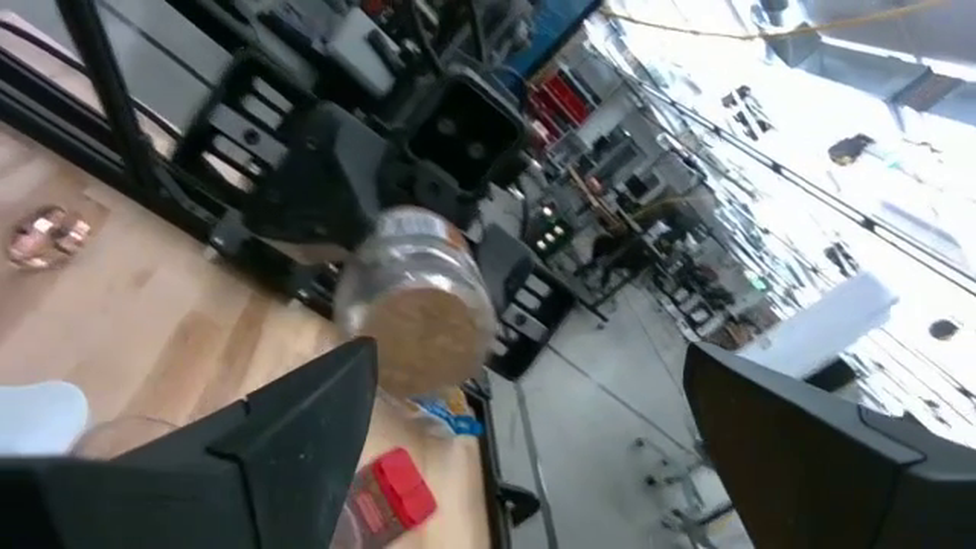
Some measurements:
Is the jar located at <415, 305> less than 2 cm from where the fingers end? No
